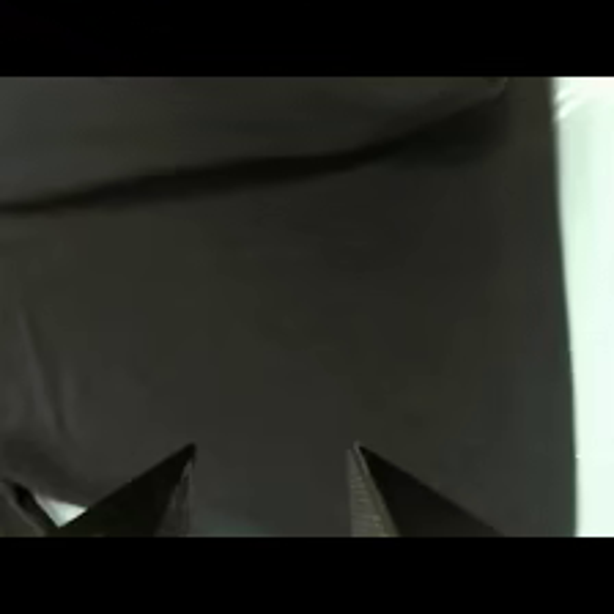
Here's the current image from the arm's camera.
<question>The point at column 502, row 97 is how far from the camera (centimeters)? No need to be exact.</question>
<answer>roughly 21 cm</answer>
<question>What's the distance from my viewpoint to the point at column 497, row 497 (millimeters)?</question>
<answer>roughly 250 mm</answer>
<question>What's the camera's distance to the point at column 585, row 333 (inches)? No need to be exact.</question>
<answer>roughly 8 in</answer>
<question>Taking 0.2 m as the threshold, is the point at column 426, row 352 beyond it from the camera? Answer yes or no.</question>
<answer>yes</answer>
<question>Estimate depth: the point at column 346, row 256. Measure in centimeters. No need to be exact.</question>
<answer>roughly 26 cm</answer>
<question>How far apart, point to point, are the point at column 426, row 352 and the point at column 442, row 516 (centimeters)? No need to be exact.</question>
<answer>roughly 12 cm</answer>
